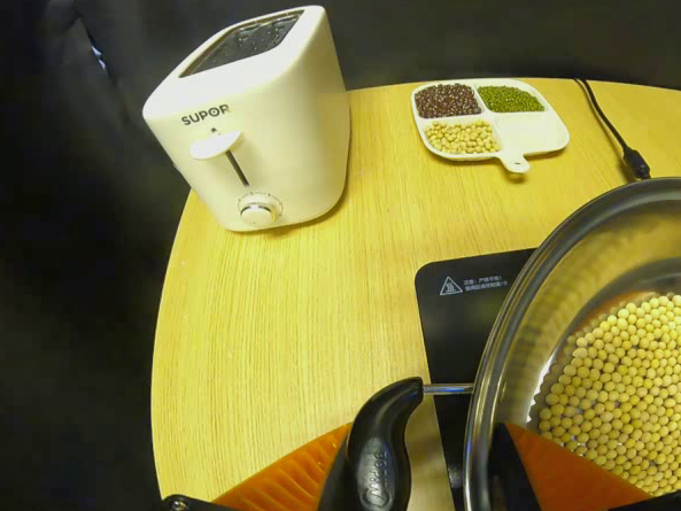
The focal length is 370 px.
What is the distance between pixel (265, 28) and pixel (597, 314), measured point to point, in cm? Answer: ~39.3 centimeters
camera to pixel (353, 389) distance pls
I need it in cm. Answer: ~22.9 centimeters
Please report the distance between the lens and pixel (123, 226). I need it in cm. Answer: ~46.0 centimeters
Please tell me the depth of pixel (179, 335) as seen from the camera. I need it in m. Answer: ~0.287 meters
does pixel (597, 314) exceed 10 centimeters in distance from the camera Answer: yes
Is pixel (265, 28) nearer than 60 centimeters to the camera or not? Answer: yes
